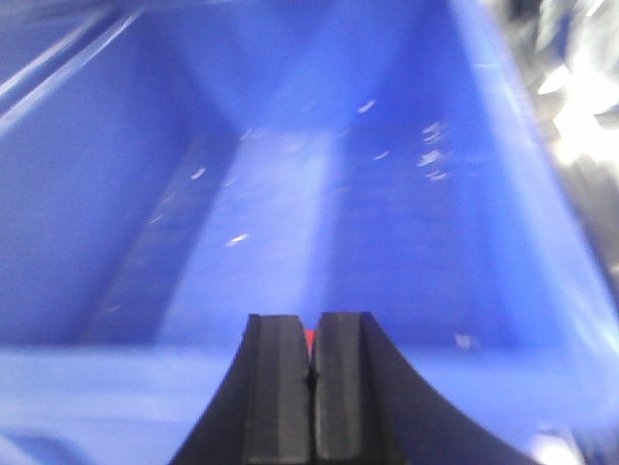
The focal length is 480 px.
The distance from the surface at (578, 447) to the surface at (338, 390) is 5 inches.
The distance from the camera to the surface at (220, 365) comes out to 7 inches.
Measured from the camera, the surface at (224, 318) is 16 inches away.
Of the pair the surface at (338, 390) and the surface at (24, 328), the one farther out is the surface at (24, 328).
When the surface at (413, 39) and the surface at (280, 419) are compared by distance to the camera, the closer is the surface at (280, 419).
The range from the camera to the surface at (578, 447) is 7 inches.
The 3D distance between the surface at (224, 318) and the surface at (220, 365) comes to 9 inches.
